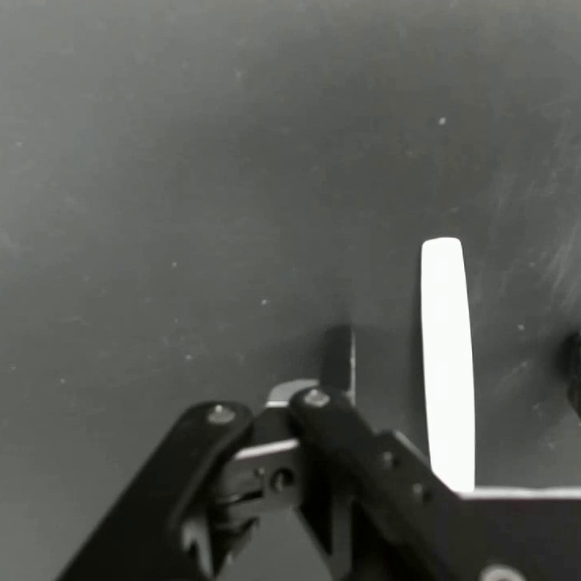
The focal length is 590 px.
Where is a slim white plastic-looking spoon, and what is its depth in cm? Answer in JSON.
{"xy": [445, 295], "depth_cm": 16.0}
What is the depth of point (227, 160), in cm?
14.4
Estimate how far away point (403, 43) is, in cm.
13.5
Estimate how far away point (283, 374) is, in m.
0.169
